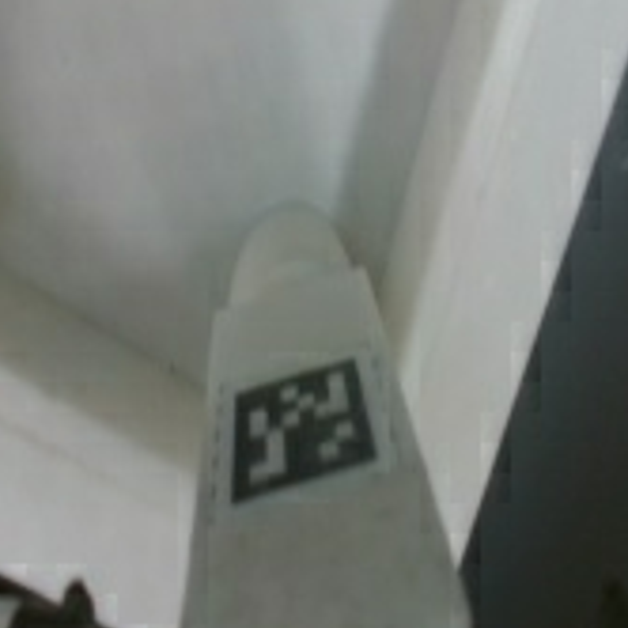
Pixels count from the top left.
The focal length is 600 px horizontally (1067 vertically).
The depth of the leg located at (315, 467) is 8 cm.
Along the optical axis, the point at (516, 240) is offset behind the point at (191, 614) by 6 cm.
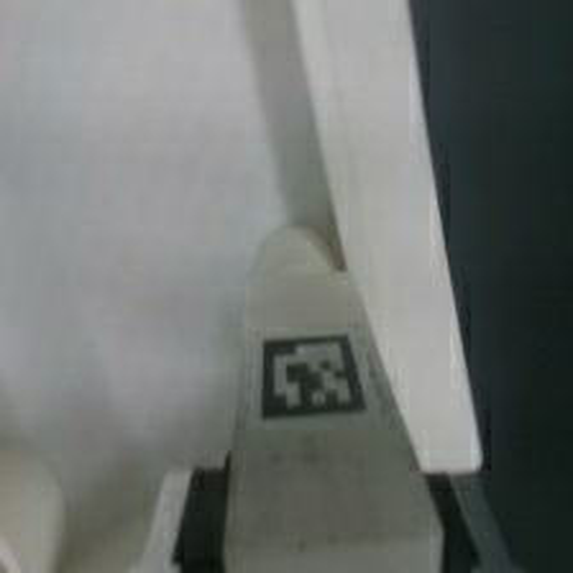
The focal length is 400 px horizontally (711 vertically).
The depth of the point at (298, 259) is 13 cm.
